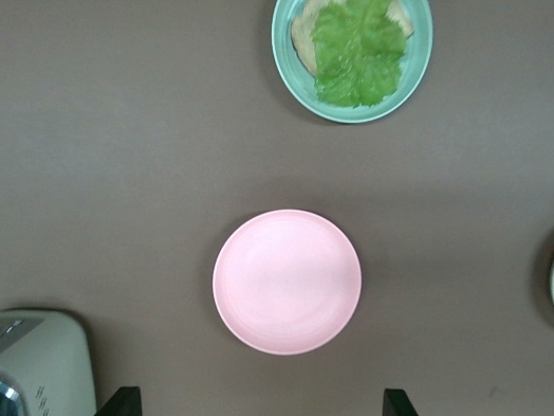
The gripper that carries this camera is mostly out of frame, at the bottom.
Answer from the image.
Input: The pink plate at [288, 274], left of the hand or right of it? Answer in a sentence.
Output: In the photo, the pink plate at [288, 274] is found to the right of the gripper.
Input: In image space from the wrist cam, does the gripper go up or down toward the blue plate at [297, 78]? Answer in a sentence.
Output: To aim directly at the blue plate at [297, 78], the end effector must shift, in its own camera frame, up.
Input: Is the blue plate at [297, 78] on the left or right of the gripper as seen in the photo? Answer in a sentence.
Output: The blue plate at [297, 78] is positioned to the gripper's right.
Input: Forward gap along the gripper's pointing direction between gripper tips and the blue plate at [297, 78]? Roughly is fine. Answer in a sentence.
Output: The approach-axis offset between the TCP and the blue plate at [297, 78] is 0.37 m.
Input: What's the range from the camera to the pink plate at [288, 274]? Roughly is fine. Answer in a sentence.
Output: Looking through the camera, the pink plate at [288, 274] is about 0.57 m away.
